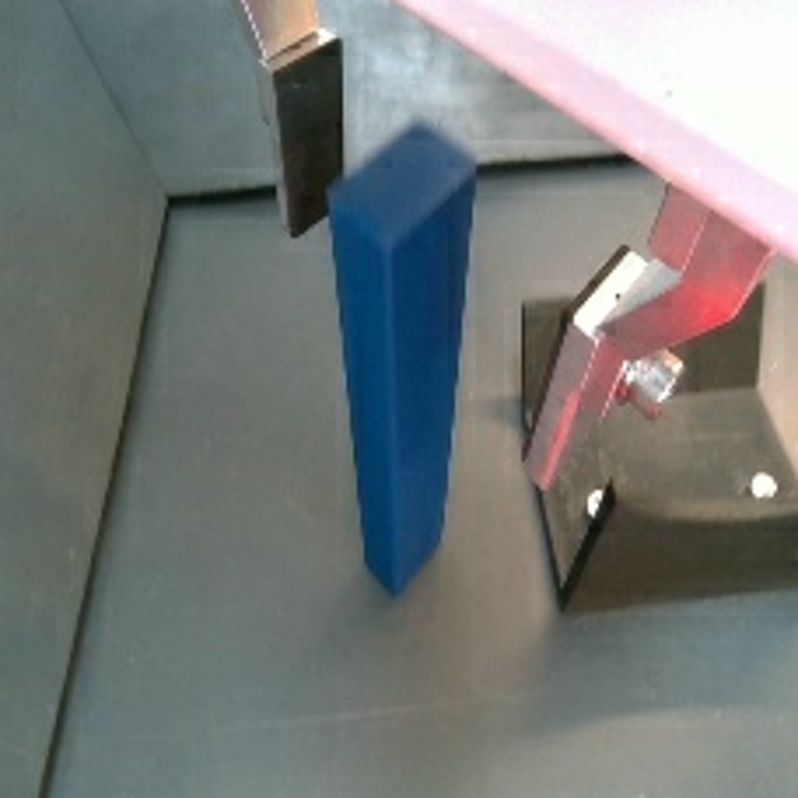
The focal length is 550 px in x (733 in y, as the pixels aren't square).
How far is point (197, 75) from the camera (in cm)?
34.8
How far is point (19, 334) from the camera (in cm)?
25.3
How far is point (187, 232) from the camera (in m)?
0.35
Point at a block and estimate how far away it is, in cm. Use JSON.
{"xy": [400, 225], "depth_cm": 12.1}
